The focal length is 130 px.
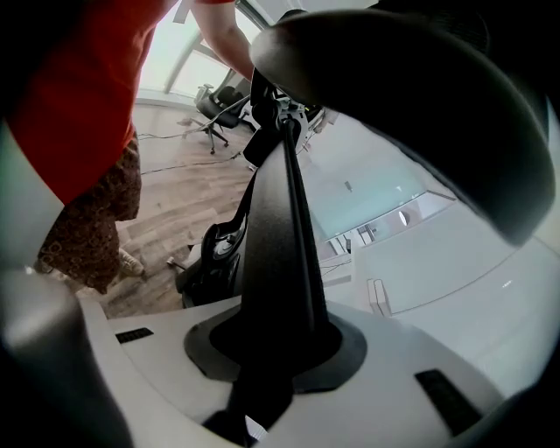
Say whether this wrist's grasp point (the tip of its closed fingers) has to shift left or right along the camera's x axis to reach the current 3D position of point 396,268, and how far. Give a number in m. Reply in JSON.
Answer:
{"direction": "right", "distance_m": 1.104}

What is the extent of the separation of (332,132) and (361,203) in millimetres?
1539

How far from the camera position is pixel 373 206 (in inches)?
96.61

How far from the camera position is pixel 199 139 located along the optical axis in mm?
1442

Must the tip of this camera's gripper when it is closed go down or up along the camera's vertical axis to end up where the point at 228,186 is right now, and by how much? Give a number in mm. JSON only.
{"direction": "up", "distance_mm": 521}

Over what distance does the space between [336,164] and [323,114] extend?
1.335m

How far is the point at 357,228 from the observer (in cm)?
269.3

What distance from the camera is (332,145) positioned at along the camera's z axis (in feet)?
7.192

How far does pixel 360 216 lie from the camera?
8.623ft

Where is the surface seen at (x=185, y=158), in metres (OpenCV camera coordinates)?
(-1.024, -0.733, 1.188)

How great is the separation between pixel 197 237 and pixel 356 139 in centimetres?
292.6

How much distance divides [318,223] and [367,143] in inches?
75.92

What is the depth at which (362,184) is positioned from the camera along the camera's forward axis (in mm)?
2348

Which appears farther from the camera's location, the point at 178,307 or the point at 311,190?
the point at 311,190

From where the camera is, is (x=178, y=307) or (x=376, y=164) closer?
(x=178, y=307)

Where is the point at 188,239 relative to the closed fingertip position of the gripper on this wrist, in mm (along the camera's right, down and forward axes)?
(-711, 57, 821)

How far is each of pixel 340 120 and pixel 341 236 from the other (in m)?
2.381

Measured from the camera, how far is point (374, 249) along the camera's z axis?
1385 mm

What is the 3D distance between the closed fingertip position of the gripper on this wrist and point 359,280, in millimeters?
659

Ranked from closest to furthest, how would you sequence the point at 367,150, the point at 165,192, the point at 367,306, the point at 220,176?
the point at 367,306 < the point at 165,192 < the point at 220,176 < the point at 367,150

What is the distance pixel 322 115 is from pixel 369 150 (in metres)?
1.543

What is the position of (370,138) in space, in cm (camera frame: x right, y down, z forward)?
(172.4, -163.9, 194.1)

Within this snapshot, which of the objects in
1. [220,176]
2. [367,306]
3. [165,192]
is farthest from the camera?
[220,176]

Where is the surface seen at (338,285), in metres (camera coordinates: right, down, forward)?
(0.516, 0.528, 1.045)

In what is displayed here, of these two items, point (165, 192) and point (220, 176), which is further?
point (220, 176)

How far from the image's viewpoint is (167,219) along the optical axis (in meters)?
0.852

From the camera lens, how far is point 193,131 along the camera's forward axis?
1.424m
